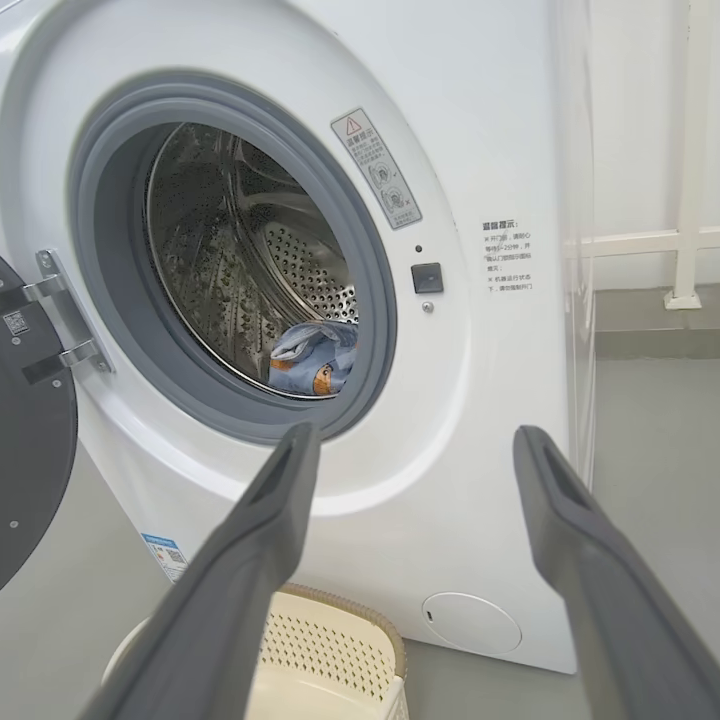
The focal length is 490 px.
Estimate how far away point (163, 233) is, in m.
0.55
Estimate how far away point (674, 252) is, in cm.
103.8
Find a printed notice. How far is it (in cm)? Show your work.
Location: (507, 238)
Edge pixels: (504, 219), (512, 292)
Apparent span = √((512 - 504)² + (292 - 219)²) = 73 px
Actual span ≈ 4.6 cm
Depth = focal length × actual span / apparent span = 490 × 4.6 / 73 = 30.9 cm
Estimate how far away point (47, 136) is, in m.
0.40
